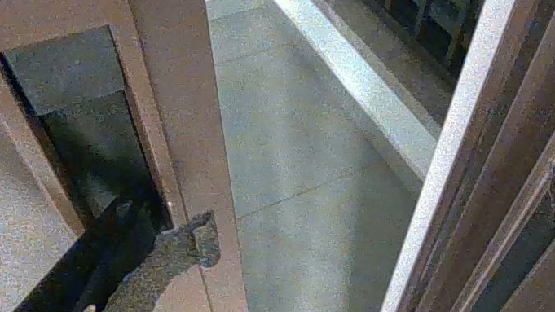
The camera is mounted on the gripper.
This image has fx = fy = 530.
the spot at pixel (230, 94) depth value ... 153 centimetres
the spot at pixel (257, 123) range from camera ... 146 centimetres
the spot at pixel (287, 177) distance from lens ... 136 centimetres
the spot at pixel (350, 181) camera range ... 136 centimetres
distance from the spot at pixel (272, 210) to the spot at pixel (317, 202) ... 11 centimetres
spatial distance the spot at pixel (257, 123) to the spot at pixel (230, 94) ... 14 centimetres
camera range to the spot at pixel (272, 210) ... 130 centimetres
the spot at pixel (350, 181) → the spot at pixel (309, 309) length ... 37 centimetres
